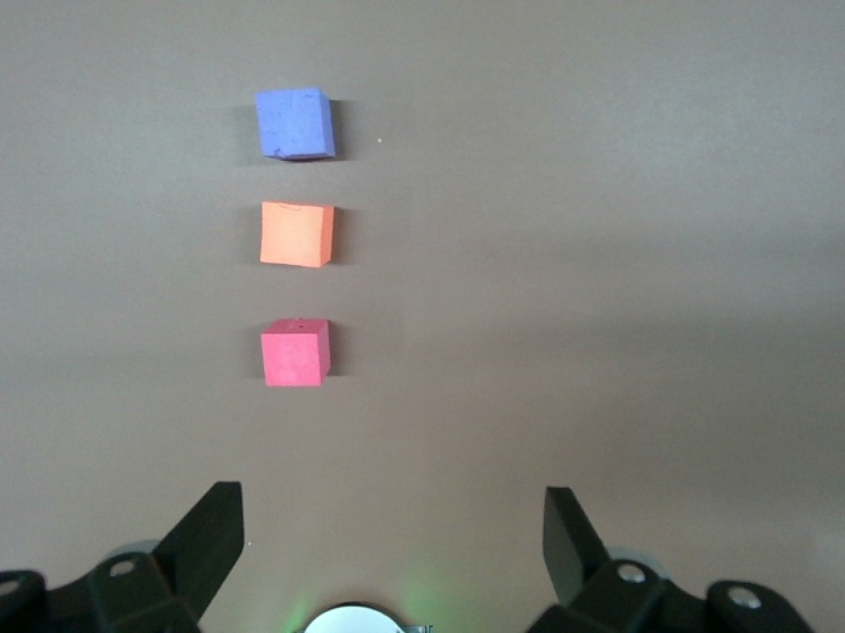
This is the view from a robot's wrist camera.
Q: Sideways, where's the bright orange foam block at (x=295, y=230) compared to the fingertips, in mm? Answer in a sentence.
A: The lateral move that lines the hand up with the bright orange foam block at (x=295, y=230) is 122 mm to the left.
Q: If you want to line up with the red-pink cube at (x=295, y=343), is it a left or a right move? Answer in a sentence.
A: Horizontally, the red-pink cube at (x=295, y=343) is offset from the gripper to the left.
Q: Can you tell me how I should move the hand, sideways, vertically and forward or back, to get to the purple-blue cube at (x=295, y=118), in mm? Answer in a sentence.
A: From the current fingertip position, the purple-blue cube at (x=295, y=118) is reached by moving 115 mm to the left, 227 mm up and 341 mm forward.
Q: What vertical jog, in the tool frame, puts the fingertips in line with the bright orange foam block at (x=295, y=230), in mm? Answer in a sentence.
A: The TCP, moving up or down in the tool frame to center on the bright orange foam block at (x=295, y=230), needs to go 123 mm up.
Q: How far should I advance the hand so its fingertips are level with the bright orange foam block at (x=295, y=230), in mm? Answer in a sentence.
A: The bright orange foam block at (x=295, y=230) lies ahead of the gripper tips, along the gripper axis, by 359 mm.
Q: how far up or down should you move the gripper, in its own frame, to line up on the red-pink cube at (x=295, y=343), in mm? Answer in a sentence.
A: The up/down move of the end effector in its own frame that lines it up with the red-pink cube at (x=295, y=343) is 7 mm up.
